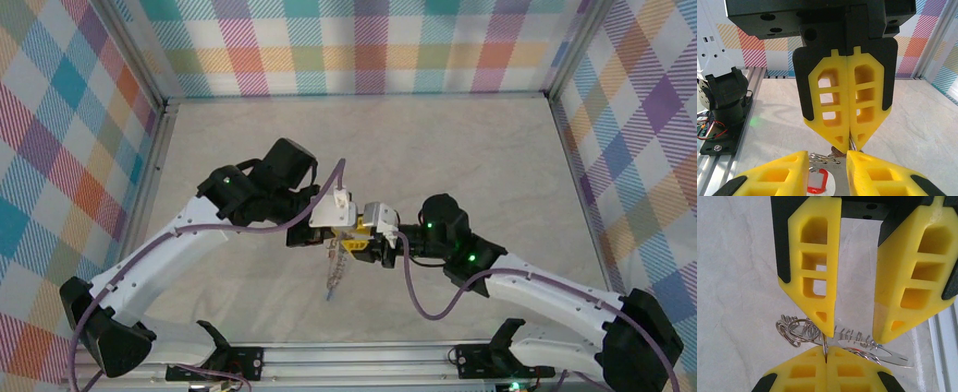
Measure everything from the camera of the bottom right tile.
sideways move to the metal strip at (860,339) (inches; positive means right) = 2.6
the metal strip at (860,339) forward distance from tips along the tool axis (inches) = 6.7
